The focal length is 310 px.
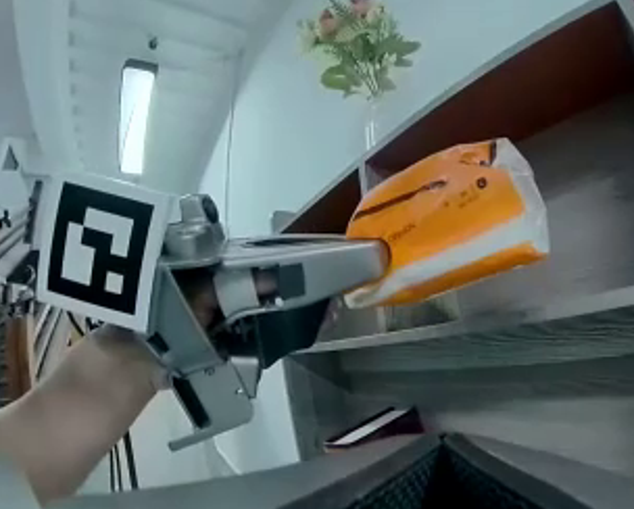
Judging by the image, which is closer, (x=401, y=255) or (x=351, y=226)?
(x=401, y=255)

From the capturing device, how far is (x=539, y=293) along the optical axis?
0.278 m

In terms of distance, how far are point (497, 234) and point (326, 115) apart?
2.378 feet

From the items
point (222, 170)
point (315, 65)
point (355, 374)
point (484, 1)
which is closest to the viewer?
point (484, 1)

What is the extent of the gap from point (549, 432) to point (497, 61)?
0.383 meters

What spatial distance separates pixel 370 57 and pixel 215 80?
2.114 metres

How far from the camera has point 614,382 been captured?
0.189 meters

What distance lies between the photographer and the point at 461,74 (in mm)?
396

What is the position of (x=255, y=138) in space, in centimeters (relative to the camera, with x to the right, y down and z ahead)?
(-26.0, -45.7, 131.8)

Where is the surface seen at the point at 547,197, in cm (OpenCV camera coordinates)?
(24.1, -7.0, 27.7)

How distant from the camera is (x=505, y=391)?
0.977ft

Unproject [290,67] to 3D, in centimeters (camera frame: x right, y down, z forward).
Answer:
(-12.4, -63.4, 107.3)

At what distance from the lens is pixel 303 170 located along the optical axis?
2.831ft

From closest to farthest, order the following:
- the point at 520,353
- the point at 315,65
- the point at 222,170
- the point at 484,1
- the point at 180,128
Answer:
the point at 520,353, the point at 484,1, the point at 315,65, the point at 222,170, the point at 180,128

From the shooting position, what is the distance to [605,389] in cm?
19.5

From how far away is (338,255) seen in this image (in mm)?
183

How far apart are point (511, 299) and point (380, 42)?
16.16 inches

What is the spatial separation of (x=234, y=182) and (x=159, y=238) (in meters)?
1.458

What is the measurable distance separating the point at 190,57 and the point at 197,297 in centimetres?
235.4

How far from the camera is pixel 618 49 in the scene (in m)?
0.159

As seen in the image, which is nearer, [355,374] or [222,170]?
[355,374]

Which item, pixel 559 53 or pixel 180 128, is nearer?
pixel 559 53

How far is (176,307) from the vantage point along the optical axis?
15.5cm
